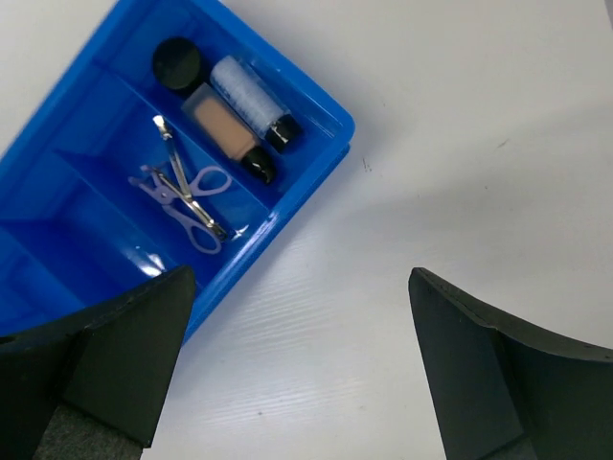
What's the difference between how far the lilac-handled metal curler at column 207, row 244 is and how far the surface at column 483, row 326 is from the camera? Around 10.4 inches.
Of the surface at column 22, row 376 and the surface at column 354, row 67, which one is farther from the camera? The surface at column 354, row 67.
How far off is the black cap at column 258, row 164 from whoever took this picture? Around 12.6 inches.
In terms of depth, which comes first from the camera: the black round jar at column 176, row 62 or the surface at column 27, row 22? The black round jar at column 176, row 62.
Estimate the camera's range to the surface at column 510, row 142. Around 12.9 inches.
